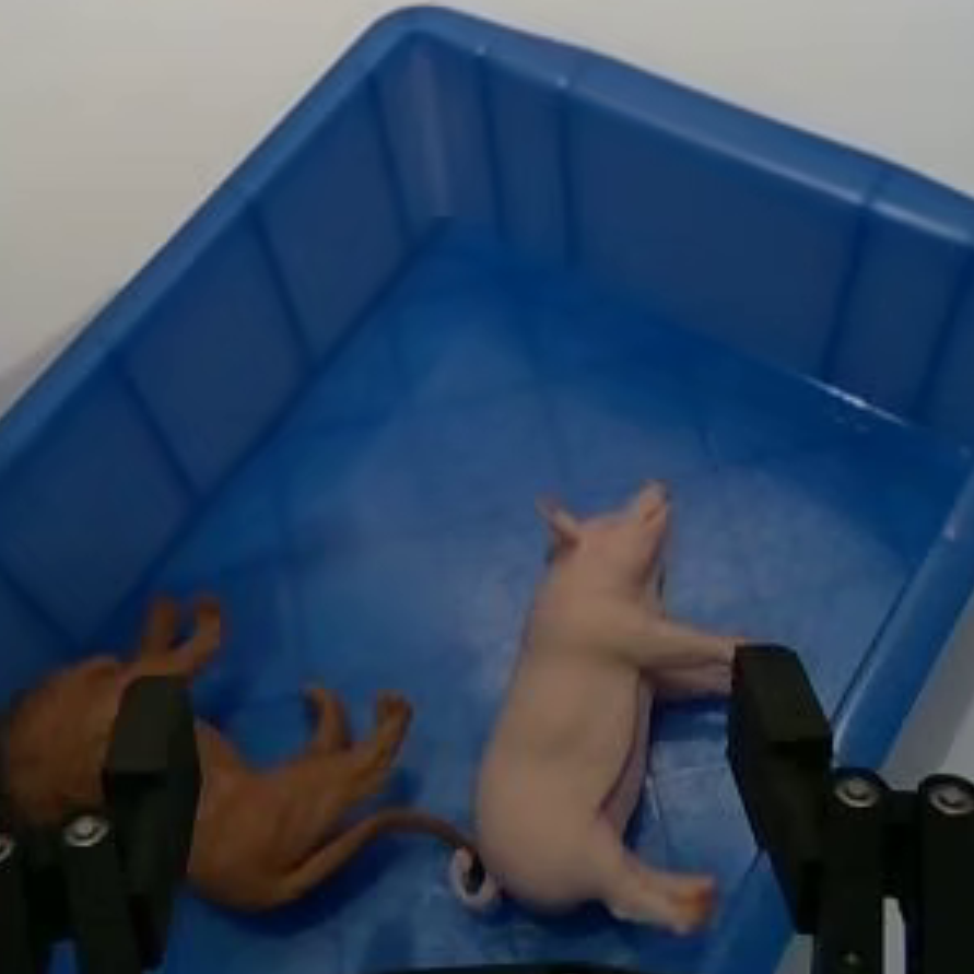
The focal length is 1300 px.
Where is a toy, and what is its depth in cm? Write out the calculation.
Pixel: (565, 765)
Opposite edges: (582, 903), (633, 497)
Size in pixels = √((633 − 582)² + (903 − 497)²) = 409 px
Real size ≈ 8.8 cm
Depth = focal length × real size ÷ size in pixels = 1300 × 8.8 ÷ 409 = 28.0 cm
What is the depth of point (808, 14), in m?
0.406
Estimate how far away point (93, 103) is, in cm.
42.6
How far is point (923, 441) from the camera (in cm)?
31.0
